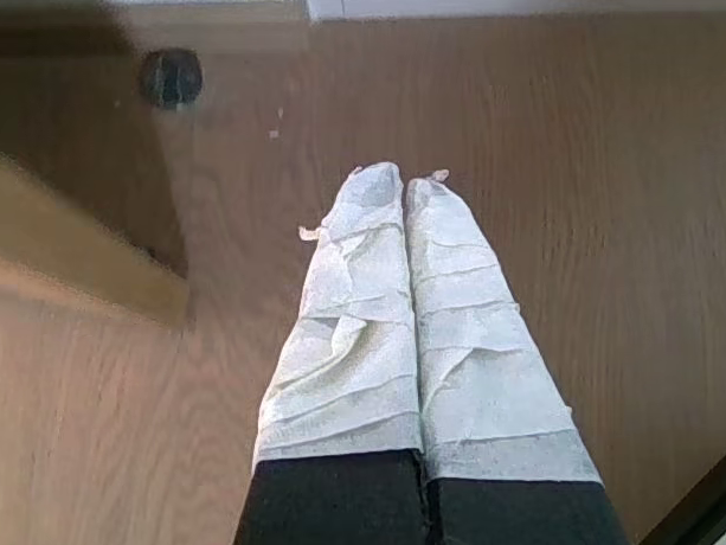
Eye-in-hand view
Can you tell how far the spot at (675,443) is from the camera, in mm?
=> approx. 681 millimeters
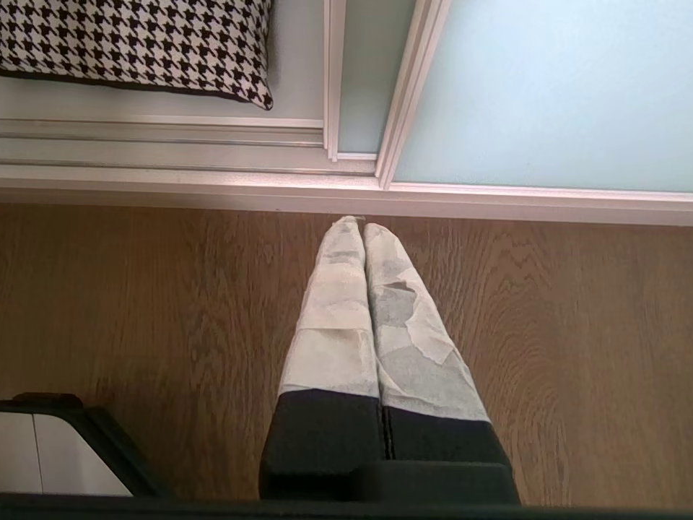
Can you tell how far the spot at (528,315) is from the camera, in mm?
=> approx. 674 millimeters
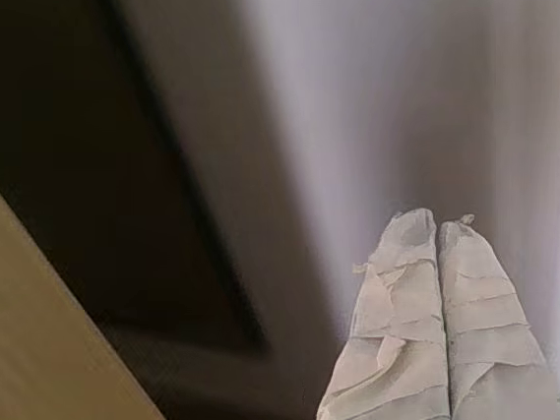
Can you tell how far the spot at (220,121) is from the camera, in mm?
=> approx. 522 millimeters
